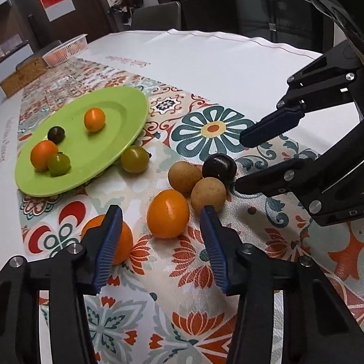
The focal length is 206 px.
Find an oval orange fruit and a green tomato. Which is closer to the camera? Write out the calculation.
Oval orange fruit: at (168, 213), depth ~ 14.0 cm
Green tomato: at (134, 159), depth ~ 19.4 cm
Depths: 14.0 < 19.4
Closer: oval orange fruit
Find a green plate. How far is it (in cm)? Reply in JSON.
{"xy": [113, 145], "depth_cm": 23.5}
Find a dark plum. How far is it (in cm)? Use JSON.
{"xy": [219, 166], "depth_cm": 16.0}
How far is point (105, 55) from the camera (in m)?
0.64
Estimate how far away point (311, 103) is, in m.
0.11
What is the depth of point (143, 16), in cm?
78.2
